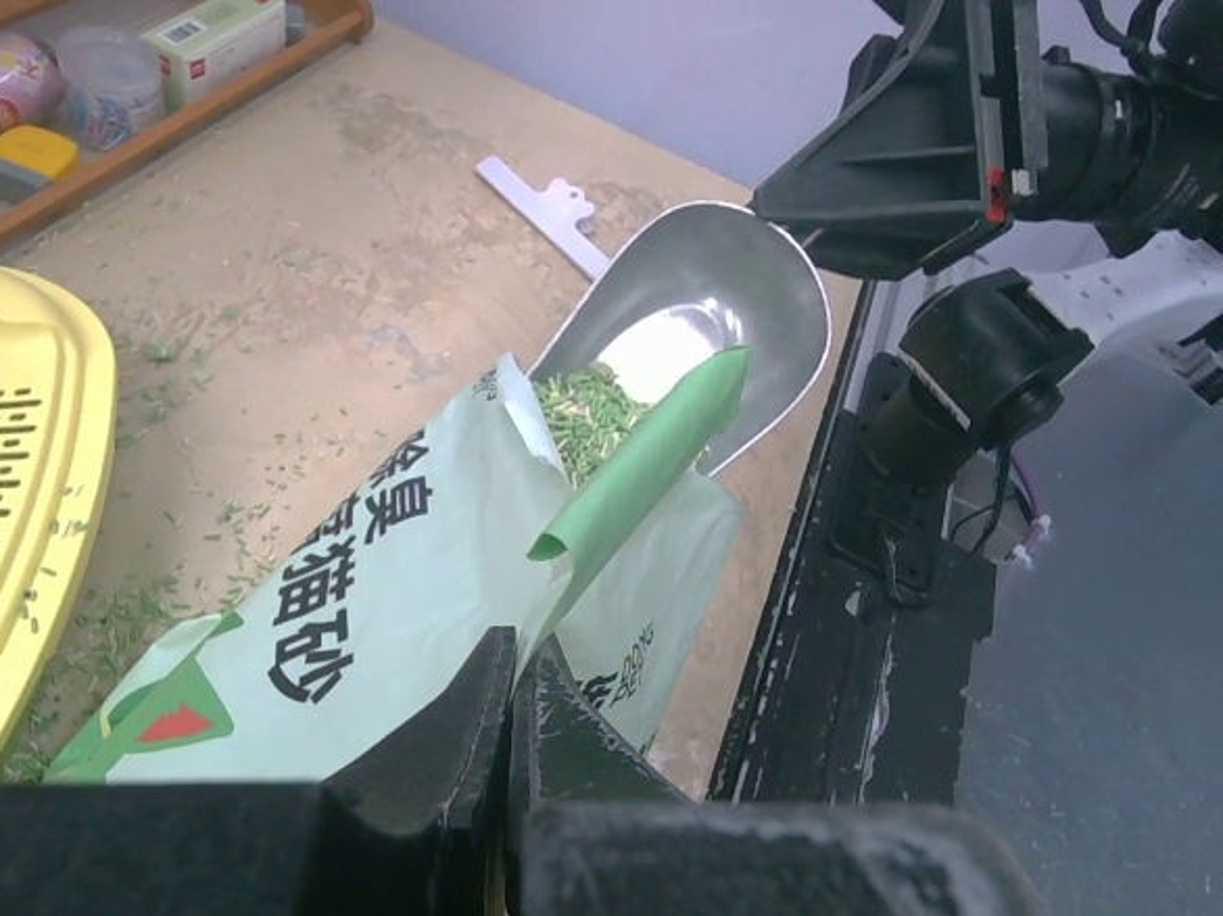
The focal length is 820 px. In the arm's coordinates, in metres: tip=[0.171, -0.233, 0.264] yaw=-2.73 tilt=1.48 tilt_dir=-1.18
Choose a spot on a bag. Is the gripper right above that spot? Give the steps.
Bag: pixel (284, 687)
Going straight down, the gripper lands at: (520, 644)
Error right in the image ≈ -0.050 m
Error up in the image ≈ 0.024 m (as if seen from straight overhead; perspective puts the point's pixel below the landing spot)
Image right, in the arm's axes = (cos(yaw), sin(yaw)) = (cos(-2.73), sin(-2.73)) = (-0.916, -0.400)
Image up, in the arm's axes = (-sin(yaw), cos(yaw)) = (0.400, -0.916)
Move = error right * image right + error up * image up = -0.050 * (-0.916, -0.400) + 0.024 * (0.400, -0.916) = (0.055, -0.002) m
New position = tip + move = (0.171, -0.233) + (0.055, -0.002) = (0.226, -0.235) m
Distance to move = sqrt(0.055^2 + (-0.002)^2) = 0.055 m
Lined up (within 0.02 m)? 0.055 >= 0.02, so no
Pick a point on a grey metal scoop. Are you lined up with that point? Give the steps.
Grey metal scoop: pixel (710, 280)
Going straight down, the gripper lands at: (520, 644)
Error right in the image ≈ 0.074 m
Error up in the image ≈ 0.178 m
Image right, in the arm's axes = (cos(yaw), sin(yaw)) = (cos(-2.73), sin(-2.73)) = (-0.916, -0.400)
Image up, in the arm's axes = (-sin(yaw), cos(yaw)) = (0.400, -0.916)
Move = error right * image right + error up * image up = 0.074 * (-0.916, -0.400) + 0.178 * (0.400, -0.916) = (0.003, -0.193) m
New position = tip + move = (0.171, -0.233) + (0.003, -0.193) = (0.174, -0.426) m
Distance to move = sqrt(0.003^2 + (-0.193)^2) = 0.193 m
Lined up (within 0.02 m)? 0.193 >= 0.02, so no
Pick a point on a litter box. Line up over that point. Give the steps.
Litter box: pixel (1, 460)
Going straight down, the gripper lands at: (520, 644)
Error right in the image ≈ -0.183 m
Error up in the image ≈ 0.134 m
Image right, in the arm's axes = (cos(yaw), sin(yaw)) = (cos(-2.73), sin(-2.73)) = (-0.916, -0.400)
Image up, in the arm's axes = (-sin(yaw), cos(yaw)) = (0.400, -0.916)
Move = error right * image right + error up * image up = -0.183 * (-0.916, -0.400) + 0.134 * (0.400, -0.916) = (0.221, -0.050) m
New position = tip + move = (0.171, -0.233) + (0.221, -0.050) = (0.392, -0.283) m
Distance to move = sqrt(0.221^2 + (-0.050)^2) = 0.227 m
Already lined up (within 0.02 m)? 0.227 >= 0.02, so no
